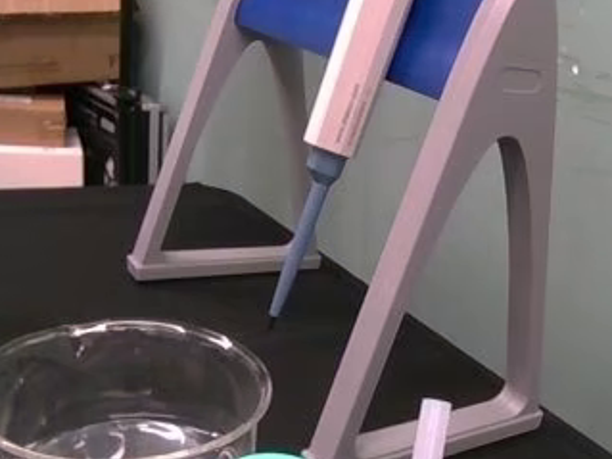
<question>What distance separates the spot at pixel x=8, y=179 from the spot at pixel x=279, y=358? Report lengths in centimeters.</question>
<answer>~146.4 cm</answer>
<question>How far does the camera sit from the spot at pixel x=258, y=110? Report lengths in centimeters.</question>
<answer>~147.2 cm</answer>
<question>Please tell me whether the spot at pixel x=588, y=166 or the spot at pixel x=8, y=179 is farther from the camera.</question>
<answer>the spot at pixel x=8, y=179</answer>
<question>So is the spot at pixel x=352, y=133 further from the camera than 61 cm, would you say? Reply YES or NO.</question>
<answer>NO</answer>
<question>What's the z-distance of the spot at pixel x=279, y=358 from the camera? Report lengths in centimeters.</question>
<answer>~53.5 cm</answer>
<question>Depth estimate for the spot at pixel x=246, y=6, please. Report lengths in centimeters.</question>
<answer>~57.8 cm</answer>
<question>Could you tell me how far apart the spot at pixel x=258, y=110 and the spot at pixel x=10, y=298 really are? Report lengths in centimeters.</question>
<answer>~93.9 cm</answer>
